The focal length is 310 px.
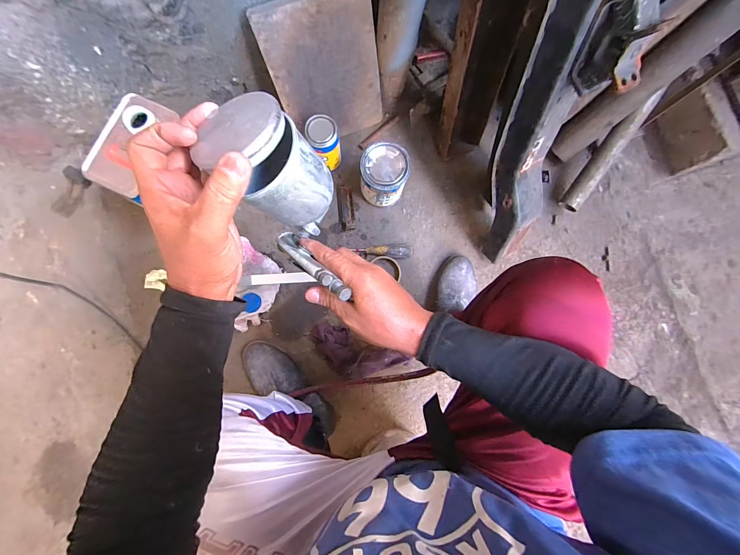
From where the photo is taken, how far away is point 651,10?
13.84 inches

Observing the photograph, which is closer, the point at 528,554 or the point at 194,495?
the point at 528,554

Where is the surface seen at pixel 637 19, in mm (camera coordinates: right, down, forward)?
(297, -287, 348)

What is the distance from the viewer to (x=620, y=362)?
0.796 meters

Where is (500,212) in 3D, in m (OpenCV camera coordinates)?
(0.271, -0.135, 0.652)

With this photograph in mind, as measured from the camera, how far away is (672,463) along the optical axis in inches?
8.34

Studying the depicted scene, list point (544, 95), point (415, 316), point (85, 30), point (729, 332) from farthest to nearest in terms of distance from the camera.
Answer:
point (729, 332) > point (85, 30) > point (544, 95) > point (415, 316)

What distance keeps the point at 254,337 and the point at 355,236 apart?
1.130 feet

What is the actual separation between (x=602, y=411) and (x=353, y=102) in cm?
73.8

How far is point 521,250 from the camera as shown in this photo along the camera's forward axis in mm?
792

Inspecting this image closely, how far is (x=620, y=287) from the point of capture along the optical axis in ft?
2.676

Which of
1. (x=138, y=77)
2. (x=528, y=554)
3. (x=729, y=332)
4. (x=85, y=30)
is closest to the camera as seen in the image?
(x=528, y=554)

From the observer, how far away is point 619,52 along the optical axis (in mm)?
375

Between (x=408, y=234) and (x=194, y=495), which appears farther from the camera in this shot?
(x=408, y=234)

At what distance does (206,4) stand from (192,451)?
68.9 cm

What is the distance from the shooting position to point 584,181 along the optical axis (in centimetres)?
75.5

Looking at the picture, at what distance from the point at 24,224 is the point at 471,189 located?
1096 mm

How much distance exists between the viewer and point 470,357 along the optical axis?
0.297m

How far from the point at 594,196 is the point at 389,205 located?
53.6 centimetres

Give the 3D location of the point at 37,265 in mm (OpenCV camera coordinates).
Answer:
(-789, -29, 743)

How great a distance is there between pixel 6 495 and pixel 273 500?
2.695ft

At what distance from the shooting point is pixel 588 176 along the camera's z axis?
75.2 centimetres

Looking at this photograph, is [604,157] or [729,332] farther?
[729,332]
